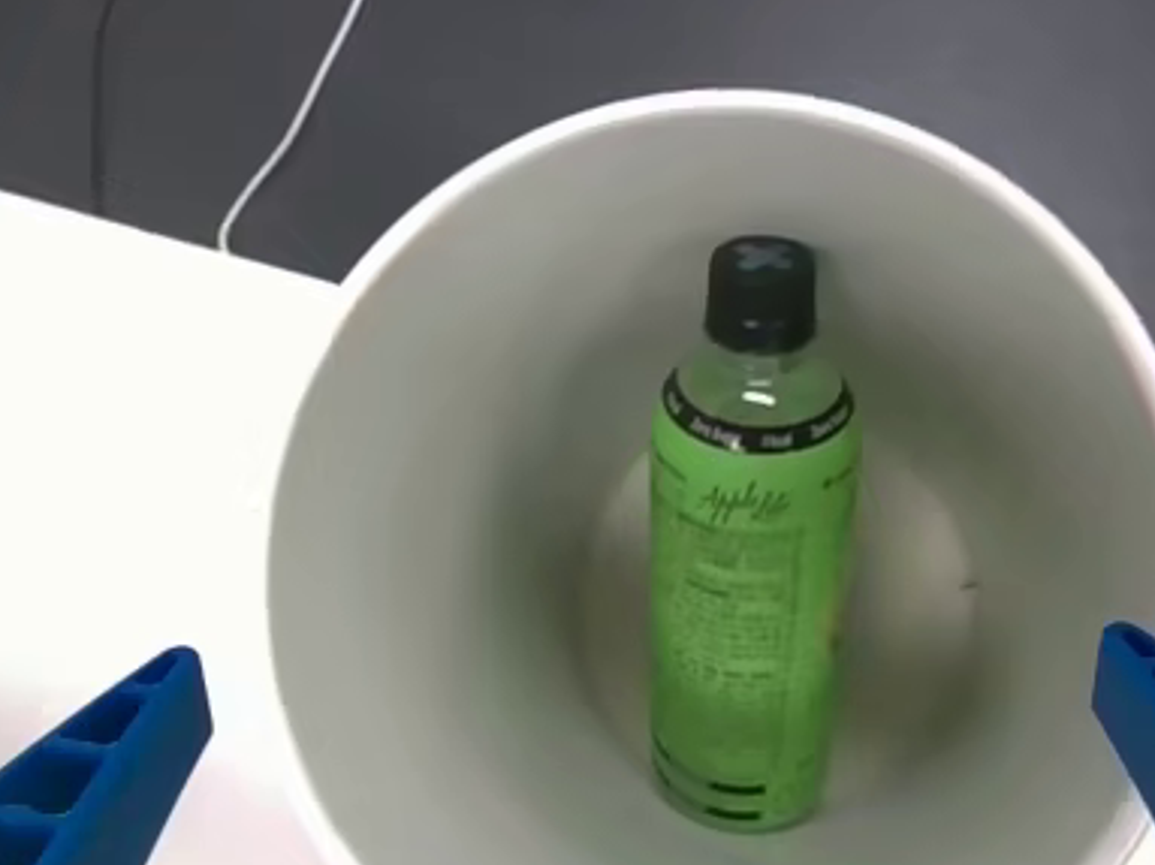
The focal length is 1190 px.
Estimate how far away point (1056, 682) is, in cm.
30.6
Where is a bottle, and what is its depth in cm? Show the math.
Position in the image: (758, 456)
Endpoints: (652, 533), (848, 533)
Span in the image = 848 - 652 = 196 px
Real span ≈ 5.8 cm
Depth = focal length · real span / span in the image = 1190 · 5.8 / 196 = 35.2 cm
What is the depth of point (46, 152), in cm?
144.0
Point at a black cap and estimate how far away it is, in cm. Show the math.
Position in the image: (758, 290)
Endpoints: (761, 236), (761, 351)
Span in the image = 351 - 236 = 115 px
Real span ≈ 3.3 cm
Depth = focal length · real span / span in the image = 1190 · 3.3 / 115 = 34.1 cm
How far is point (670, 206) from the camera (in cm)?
32.6
